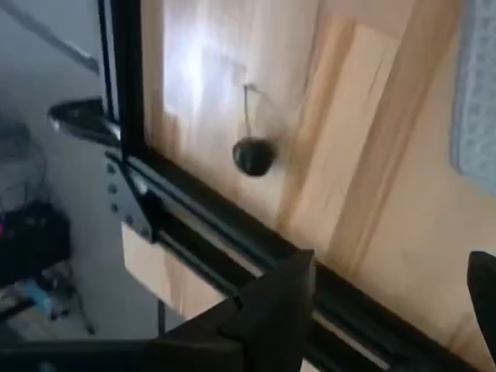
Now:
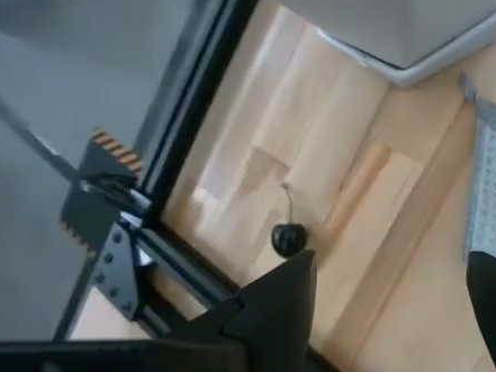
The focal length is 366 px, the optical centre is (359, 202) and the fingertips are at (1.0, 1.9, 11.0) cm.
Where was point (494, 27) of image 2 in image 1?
out of view
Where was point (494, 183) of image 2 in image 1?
[492, 58]
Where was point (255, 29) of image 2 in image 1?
out of view
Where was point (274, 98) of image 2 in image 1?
out of view
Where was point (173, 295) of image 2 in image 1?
[181, 215]
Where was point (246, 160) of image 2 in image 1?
[199, 63]
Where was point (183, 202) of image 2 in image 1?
[159, 118]
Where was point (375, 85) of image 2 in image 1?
out of view
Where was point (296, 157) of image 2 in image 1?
[248, 52]
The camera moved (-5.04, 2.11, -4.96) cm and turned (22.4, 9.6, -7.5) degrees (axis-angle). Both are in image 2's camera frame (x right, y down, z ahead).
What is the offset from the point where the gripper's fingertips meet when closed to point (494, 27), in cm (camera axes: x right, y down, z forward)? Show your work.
Match in image 1: out of view, so can't triangulate
Depth by eye ≈ 20.6 cm
Right of the camera ≈ 7.7 cm
Down from the camera ≈ -10.0 cm
Offset = (right, down, depth) − fingertips = (7.7, -10.0, 20.6) − (1.0, 1.9, 11.0) = (6.7, -11.9, 9.6) cm
Would the fingertips close on that exact spot? no
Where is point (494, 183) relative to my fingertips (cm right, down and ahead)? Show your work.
Match in image 1: (492, 58)
Lens distortion: small
Without the rotation = (492, 58) rotated by (-22.4, -9.6, 7.5) degrees = (426, 223)
Parallax in x = 426 − 494 = -68 px
Pixels from centre = 426 − 359 = 67 px
Depth = (focal length × move right − pixels from centre × move ahead) / parallax = (366 × (-5.04) − 67 × (-4.96)) / (-68) = (-1844.64 − (-332.32)) / (-68) = -1512.32 / (-68) = 22.2 cm
Right of the camera = (x − centre x) × depth / focal length = (494 − 359) × 22.2 / 366 = 8.2 cm
Down from the camera = (y − centre y) × depth / focal length = (183 − 202) × 22.2 / 366 = -1.2 cm
Offset = (right, down, depth) − fingertips = (8.2, -1.2, 22.2) − (1.0, 1.9, 11.0) = (7.2, -3.1, 11.2) cm
Would the fingertips close on that exact spot? no
